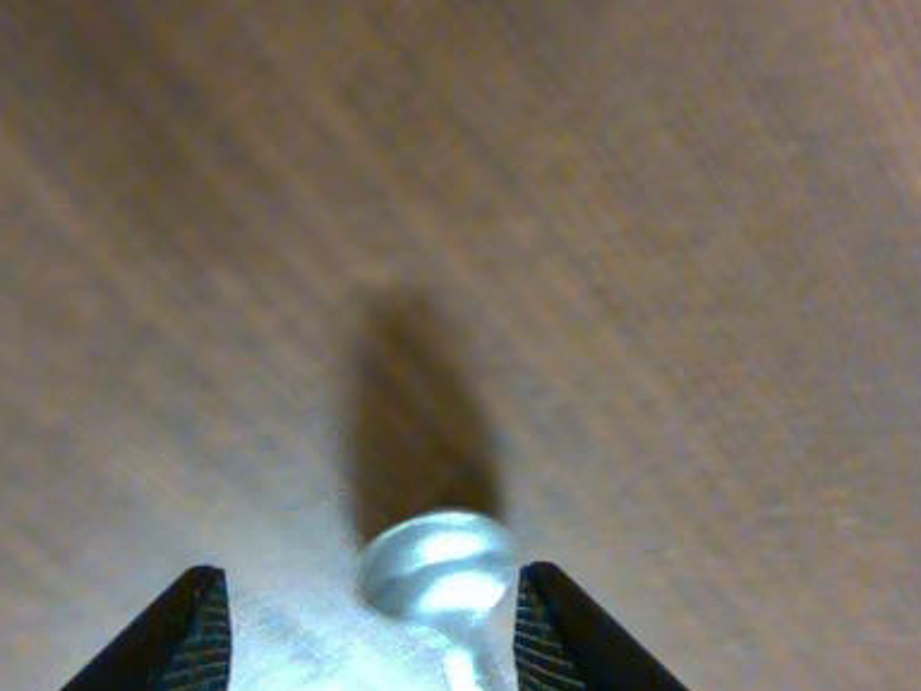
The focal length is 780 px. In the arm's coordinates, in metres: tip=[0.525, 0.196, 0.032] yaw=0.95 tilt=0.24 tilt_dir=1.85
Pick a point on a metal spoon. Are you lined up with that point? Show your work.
Metal spoon: at (437, 565)
Where the gripper would land: (338, 463)
Error right in the image ≈ 0.018 m
Error up in the image ≈ -0.019 m
Image right, in the arm's axes = (cos(yaw), sin(yaw)) = (cos(0.95), sin(0.95)) = (0.582, 0.813)
Image up, in the arm's axes = (-sin(yaw), cos(yaw)) = (-0.813, 0.582)
Move = error right × image right + error up × image up = 0.018 × (0.582, 0.813) + (-0.019) × (-0.813, 0.582) = (0.026, 0.004) m
Goal = tip + move = (0.525, 0.196) + (0.026, 0.004) = (0.551, 0.200) m
Length of the move = √(0.026² + 0.004²) = 0.026 m
Lined up (within 0.02 m)? 0.026 ≥ 0.02, so no
